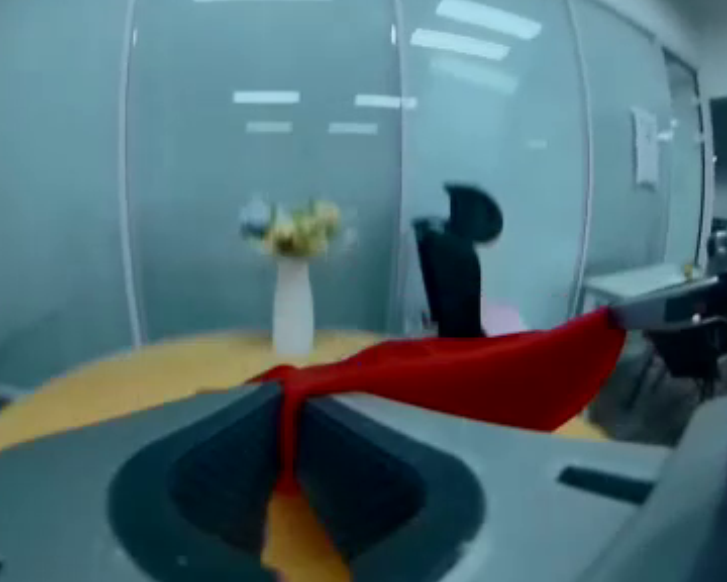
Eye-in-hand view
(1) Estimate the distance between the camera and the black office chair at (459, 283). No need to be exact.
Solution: 82 centimetres
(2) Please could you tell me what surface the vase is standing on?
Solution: It is standing on a yellow-brown tabletop with a curved edge.
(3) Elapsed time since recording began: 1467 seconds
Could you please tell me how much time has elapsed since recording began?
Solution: 1467 seconds
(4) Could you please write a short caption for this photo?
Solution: A gripper holds a red cloth in an office with frosted glass walls.
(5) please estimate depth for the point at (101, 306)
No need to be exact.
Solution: 98 centimetres
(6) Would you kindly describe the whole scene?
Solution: A gripper with dark fingers pinches a piece of red fabric, which stretches to another gripper at the right. Behind it, a white vase of yellowish flowers stands on a yellow-brown table, with a black high-backed chair nearby. Frosted glass panels reflecting bright lights fill the background.
